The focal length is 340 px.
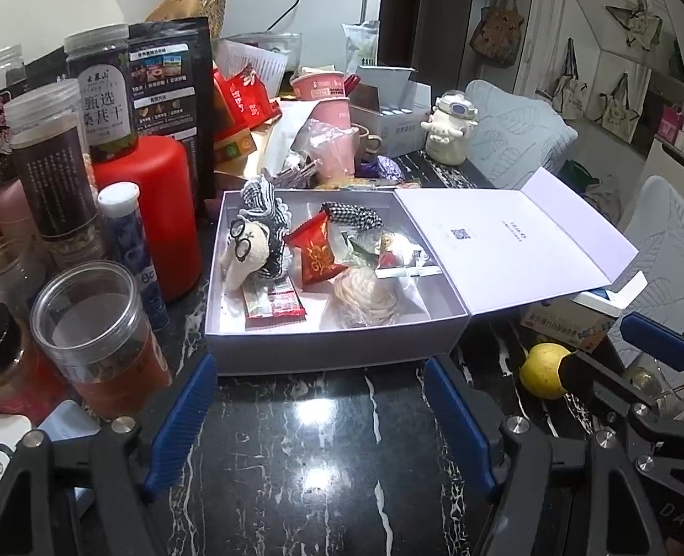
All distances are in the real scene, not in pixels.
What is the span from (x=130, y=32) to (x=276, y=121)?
0.858 feet

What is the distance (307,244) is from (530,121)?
0.656 m

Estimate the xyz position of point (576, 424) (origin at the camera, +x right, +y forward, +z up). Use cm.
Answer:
(24.7, 26.8, -15.4)

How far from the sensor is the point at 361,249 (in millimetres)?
395

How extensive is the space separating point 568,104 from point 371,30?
1.716 meters

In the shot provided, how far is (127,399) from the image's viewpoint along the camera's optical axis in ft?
0.638

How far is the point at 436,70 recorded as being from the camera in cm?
293.6

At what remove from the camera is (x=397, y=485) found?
223 millimetres

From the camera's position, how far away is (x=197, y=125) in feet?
1.134

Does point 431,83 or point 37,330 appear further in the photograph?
point 431,83

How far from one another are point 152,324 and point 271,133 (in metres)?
0.318

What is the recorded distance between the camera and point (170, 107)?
0.996 ft

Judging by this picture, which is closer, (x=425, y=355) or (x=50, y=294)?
(x=50, y=294)

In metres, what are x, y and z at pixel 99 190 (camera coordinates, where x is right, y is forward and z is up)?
(-0.194, 0.216, 0.069)

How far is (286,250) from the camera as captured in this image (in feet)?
1.164

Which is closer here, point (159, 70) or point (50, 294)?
point (50, 294)

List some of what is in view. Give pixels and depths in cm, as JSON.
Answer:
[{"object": "rectangular lavender cardboard box", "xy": [335, 345], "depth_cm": 26.8}, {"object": "plush doll", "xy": [244, 251], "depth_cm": 30.8}, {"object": "crinkled red packet", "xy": [316, 254], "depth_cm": 33.8}, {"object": "glossy black veined marble tabletop", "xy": [319, 499], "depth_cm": 20.8}]

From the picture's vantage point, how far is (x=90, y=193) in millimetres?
187
